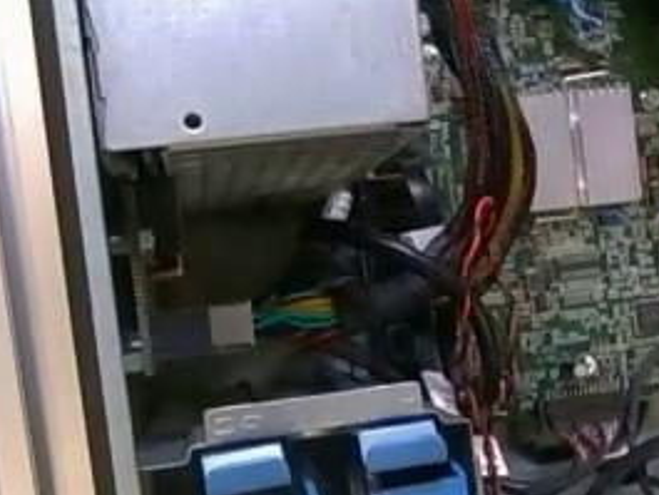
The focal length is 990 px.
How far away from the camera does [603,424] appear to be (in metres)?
0.340

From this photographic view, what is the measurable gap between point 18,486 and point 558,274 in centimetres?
20.2

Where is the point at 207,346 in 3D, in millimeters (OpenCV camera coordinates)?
(-26, 21, 210)

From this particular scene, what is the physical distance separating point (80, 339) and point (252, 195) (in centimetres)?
10.5

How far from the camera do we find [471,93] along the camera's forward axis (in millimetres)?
275

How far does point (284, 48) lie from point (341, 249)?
13.0cm

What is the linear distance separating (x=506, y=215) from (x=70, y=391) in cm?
16.6

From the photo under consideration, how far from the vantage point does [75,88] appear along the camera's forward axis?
178mm

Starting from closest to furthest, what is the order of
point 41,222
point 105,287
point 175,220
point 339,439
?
1. point 105,287
2. point 339,439
3. point 175,220
4. point 41,222

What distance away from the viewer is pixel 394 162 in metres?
0.320

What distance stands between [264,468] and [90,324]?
1.68 inches

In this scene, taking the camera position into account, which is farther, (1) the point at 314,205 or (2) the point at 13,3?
(2) the point at 13,3

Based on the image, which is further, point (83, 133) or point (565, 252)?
point (565, 252)

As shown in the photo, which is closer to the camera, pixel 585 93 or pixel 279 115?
pixel 279 115

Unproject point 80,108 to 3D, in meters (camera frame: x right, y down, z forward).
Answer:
(-0.044, -0.024, 0.178)

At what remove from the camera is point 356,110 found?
190 mm

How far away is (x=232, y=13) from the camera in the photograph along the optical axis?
188mm

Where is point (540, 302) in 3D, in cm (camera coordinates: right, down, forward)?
(7.4, 1.9, 34.3)

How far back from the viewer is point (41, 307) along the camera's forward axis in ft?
1.137

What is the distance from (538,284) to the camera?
0.342 metres

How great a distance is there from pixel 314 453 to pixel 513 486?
0.157m

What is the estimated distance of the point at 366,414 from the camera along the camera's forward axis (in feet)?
0.641

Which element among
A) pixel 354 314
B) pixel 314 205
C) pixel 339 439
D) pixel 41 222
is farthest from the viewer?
pixel 41 222
